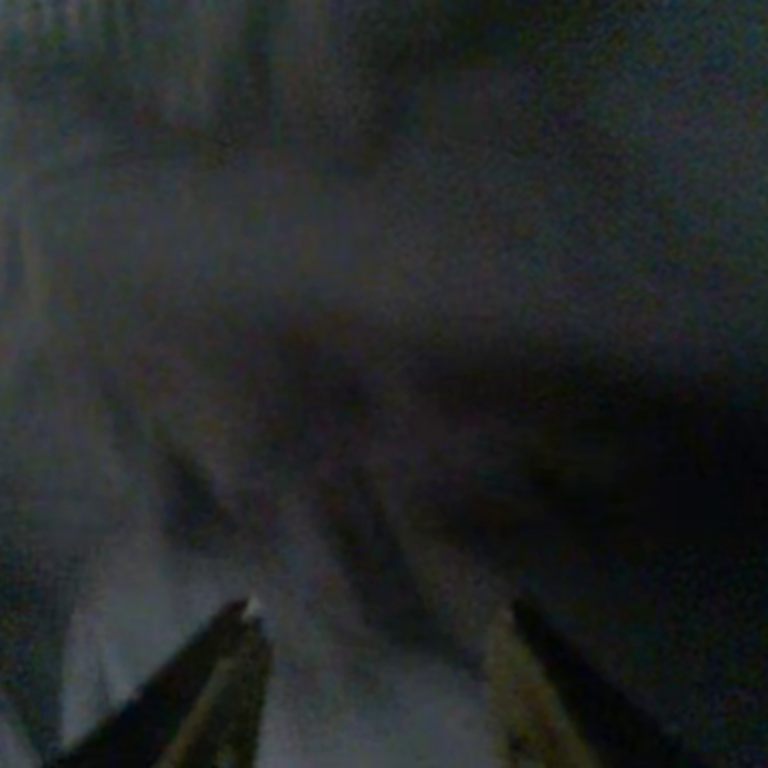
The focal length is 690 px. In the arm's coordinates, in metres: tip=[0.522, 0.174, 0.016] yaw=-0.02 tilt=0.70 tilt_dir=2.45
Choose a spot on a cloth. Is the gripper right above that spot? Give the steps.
Cloth: at (338, 321)
Spot straight below the gripper: (451, 592)
Offset right in the image ≈ -0.023 m
Offset up in the image ≈ 0.045 m
Image right, in the arm's axes = (cos(yaw), sin(yaw)) = (cos(-0.02), sin(-0.02)) = (1.000, -0.020)
Image up, in the arm's axes = (-sin(yaw), cos(yaw)) = (0.020, 1.000)
Move = offset right × image right + offset up × image up = -0.023 × (1.000, -0.020) + 0.045 × (0.020, 1.000) = (-0.022, 0.045) m
New position = tip + move = (0.522, 0.174) + (-0.022, 0.045) = (0.500, 0.219) m
Length of the move = √((-0.022)² + 0.045²) = 0.050 m
Lined up (within 0.02 m)? 0.050 ≥ 0.02, so no
